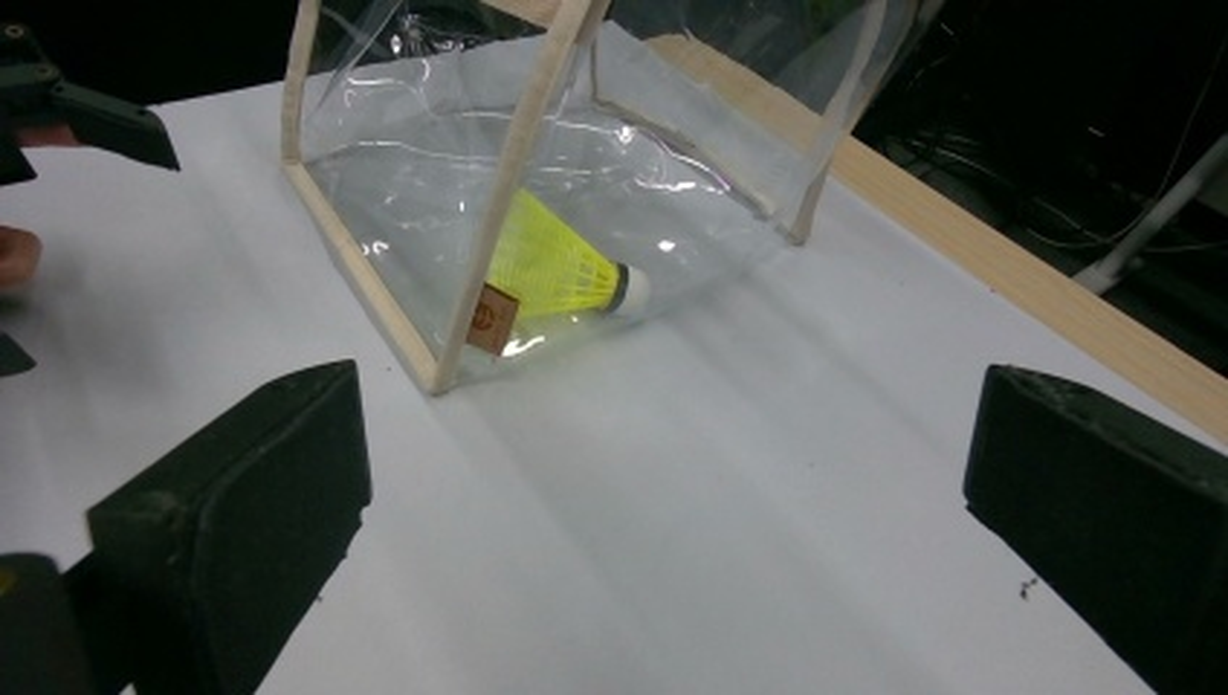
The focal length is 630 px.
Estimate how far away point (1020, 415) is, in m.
0.08
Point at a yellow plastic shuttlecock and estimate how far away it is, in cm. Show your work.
Pixel: (551, 270)
Opposite edges: (532, 316), (585, 241)
Size in pixels = sqrt((585 - 532)^2 + (316 - 241)^2) = 92 px
Real size ≈ 4.6 cm
Distance = focal length * real size / size in pixels = 630 * 4.6 / 92 = 31.5 cm
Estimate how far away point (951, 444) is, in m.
0.30
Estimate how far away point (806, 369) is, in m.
0.33
